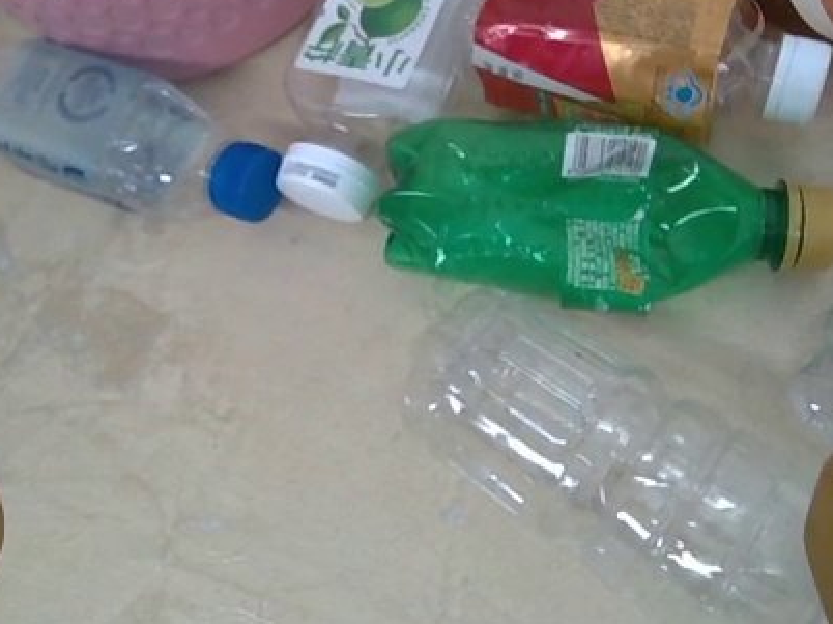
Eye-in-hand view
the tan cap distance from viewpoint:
0.271 m
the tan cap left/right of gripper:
Right
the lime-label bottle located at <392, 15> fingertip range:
0.270 m
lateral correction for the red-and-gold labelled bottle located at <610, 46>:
Right
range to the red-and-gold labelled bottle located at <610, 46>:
0.291 m
